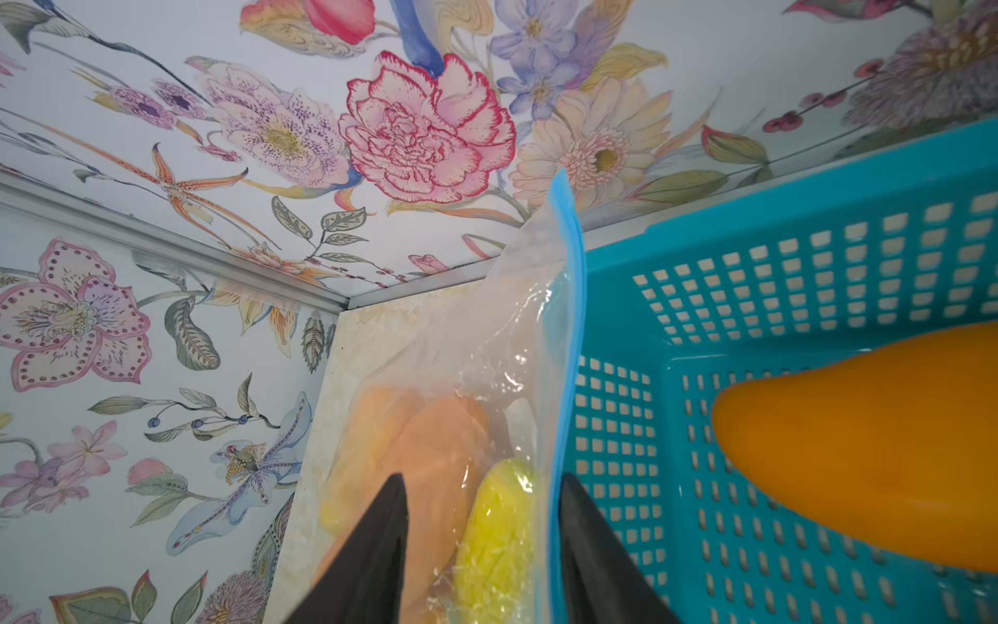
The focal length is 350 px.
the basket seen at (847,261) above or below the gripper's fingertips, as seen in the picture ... above
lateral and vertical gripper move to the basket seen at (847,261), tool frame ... right 15.3 cm and up 3.5 cm
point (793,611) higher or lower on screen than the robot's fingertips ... lower
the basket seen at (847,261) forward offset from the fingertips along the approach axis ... 7.9 cm
